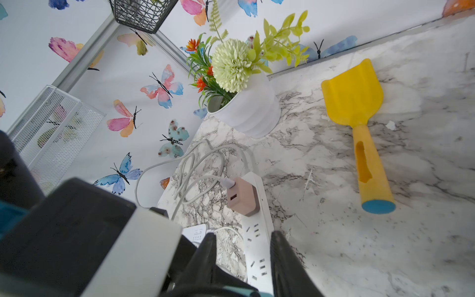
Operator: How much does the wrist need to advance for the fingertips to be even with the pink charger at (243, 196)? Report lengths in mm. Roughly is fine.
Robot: The pink charger at (243, 196) is 114 mm ahead.
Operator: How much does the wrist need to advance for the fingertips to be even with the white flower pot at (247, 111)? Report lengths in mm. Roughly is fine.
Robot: The white flower pot at (247, 111) is 225 mm ahead.
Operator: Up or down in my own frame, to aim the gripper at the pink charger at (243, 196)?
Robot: In the gripper frame, pointing straight at the pink charger at (243, 196) requires the gripper to move down.
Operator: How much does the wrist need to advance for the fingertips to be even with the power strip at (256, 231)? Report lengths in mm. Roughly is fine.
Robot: The power strip at (256, 231) is 97 mm ahead.
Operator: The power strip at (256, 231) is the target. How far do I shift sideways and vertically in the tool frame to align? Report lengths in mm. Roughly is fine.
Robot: To center the power strip at (256, 231) on the tool axis, the gripper moves 24 mm right and 114 mm down.
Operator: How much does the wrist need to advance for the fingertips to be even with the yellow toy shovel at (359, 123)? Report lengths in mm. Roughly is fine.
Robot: The yellow toy shovel at (359, 123) is 148 mm ahead.
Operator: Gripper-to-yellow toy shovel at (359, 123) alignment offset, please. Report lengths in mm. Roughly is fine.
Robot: 158 mm right and 16 mm up to line up with the yellow toy shovel at (359, 123).
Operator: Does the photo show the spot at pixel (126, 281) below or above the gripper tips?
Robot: In the photo, the spot at pixel (126, 281) is below the gripper tips.
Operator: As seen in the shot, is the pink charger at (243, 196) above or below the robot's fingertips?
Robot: The pink charger at (243, 196) appears above the robot's fingertips in the shot.
